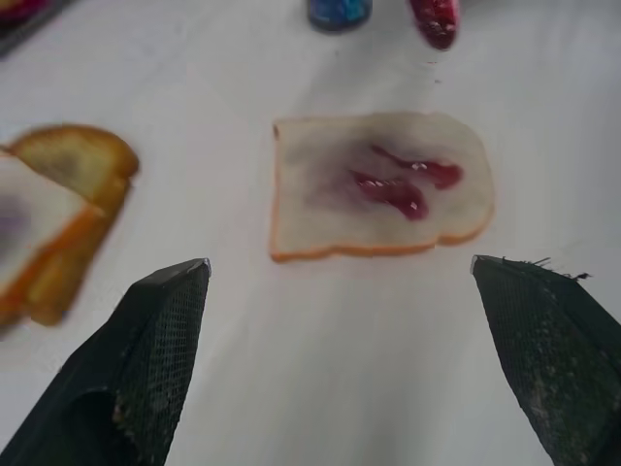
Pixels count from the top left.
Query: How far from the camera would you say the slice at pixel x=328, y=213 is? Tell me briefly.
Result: Looks like 8.8in.
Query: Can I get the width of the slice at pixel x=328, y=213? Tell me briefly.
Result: Somewhere near 5.0in.
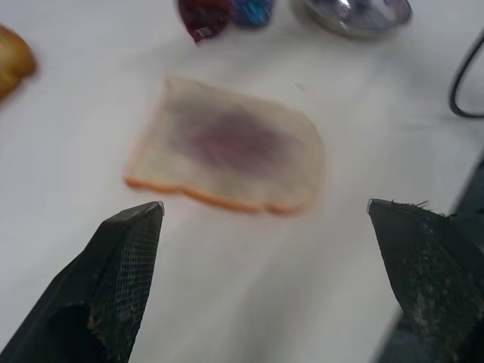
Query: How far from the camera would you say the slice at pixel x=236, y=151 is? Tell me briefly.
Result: Looks like 8.5in.
